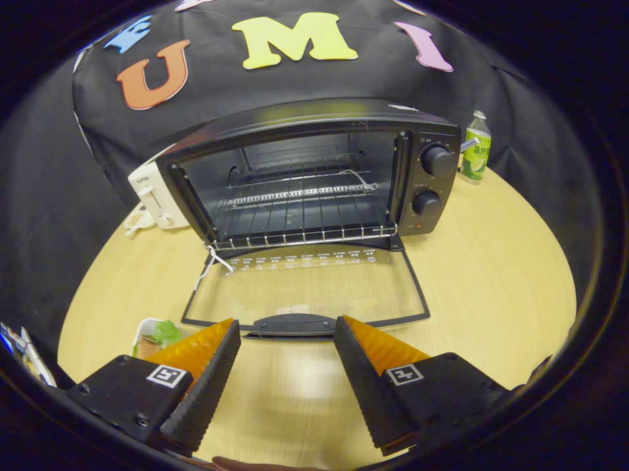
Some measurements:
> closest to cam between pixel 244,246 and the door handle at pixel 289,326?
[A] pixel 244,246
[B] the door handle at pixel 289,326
[B]
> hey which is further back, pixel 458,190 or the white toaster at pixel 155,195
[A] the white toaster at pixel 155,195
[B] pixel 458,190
[B]
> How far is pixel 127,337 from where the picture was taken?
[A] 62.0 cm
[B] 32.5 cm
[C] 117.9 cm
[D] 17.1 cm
[D]
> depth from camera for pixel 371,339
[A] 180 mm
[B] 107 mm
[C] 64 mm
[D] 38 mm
[B]
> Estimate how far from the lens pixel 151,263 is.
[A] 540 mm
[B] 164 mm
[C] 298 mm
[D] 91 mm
[C]
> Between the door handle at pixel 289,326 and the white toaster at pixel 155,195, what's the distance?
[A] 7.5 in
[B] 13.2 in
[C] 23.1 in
[B]
